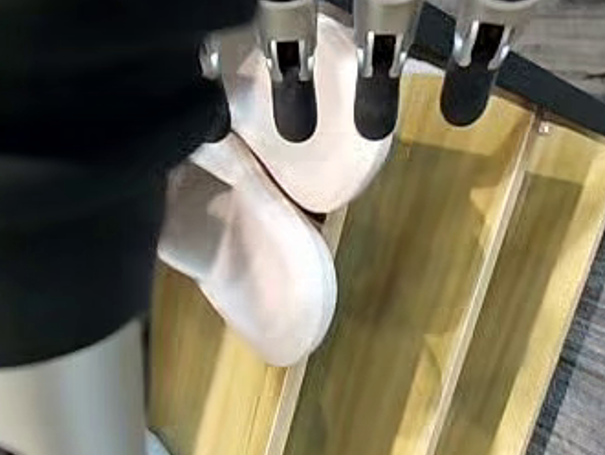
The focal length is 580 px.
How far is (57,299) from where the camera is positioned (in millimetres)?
49

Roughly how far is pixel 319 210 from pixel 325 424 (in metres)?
0.309

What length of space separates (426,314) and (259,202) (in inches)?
8.08

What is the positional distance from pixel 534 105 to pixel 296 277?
0.664ft

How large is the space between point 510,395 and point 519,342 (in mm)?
57

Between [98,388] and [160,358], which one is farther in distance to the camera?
[160,358]

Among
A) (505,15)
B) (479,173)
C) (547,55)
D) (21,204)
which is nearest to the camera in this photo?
(21,204)

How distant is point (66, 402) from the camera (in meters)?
0.054

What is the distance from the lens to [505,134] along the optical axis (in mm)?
442

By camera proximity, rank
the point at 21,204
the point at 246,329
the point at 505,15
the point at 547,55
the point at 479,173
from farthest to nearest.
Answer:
the point at 547,55 > the point at 479,173 > the point at 246,329 > the point at 505,15 > the point at 21,204

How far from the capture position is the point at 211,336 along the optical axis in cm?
40.8

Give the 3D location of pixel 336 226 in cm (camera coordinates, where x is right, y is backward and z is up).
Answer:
(1.9, -32.0, 0.1)

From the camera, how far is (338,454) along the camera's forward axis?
53.0cm

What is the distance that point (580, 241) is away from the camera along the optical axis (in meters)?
0.578

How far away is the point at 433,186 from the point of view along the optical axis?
48.4cm

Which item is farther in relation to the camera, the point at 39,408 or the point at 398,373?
the point at 398,373

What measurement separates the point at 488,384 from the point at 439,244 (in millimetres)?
233

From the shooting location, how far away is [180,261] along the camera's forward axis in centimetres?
36.6

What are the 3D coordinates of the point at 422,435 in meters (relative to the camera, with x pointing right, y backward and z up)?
(0.097, -0.469, -0.168)

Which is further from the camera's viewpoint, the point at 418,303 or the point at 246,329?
the point at 418,303

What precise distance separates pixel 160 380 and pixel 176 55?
43.7 cm

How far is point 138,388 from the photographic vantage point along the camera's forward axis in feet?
0.207

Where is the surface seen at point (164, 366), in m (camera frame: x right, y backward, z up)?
(-0.111, -0.454, -0.111)
